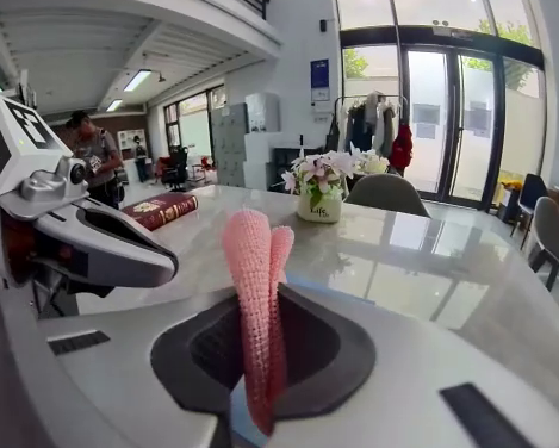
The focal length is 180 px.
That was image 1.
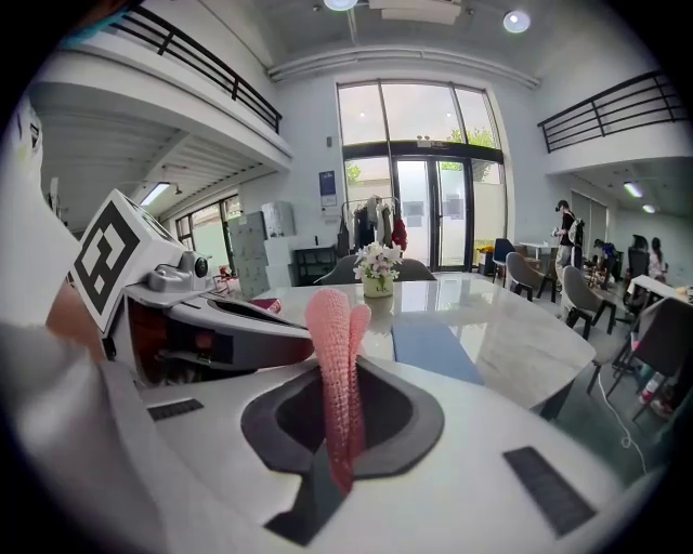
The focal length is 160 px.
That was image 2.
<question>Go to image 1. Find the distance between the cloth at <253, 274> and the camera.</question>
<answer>9 centimeters</answer>
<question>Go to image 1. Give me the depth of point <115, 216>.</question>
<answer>12 centimeters</answer>
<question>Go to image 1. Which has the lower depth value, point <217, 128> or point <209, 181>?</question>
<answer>point <217, 128></answer>
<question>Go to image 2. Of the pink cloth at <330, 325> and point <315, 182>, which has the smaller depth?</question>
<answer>the pink cloth at <330, 325></answer>
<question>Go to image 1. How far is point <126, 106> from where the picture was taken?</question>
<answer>374 centimeters</answer>
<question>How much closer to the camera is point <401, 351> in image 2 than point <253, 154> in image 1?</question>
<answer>255 centimeters</answer>
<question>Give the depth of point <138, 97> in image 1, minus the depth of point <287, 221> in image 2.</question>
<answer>66 centimeters</answer>
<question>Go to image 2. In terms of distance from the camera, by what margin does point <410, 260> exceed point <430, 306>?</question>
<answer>49 centimeters</answer>
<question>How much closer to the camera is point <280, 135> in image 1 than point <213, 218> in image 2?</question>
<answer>56 centimeters</answer>
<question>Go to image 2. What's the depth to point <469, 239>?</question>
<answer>290 centimeters</answer>
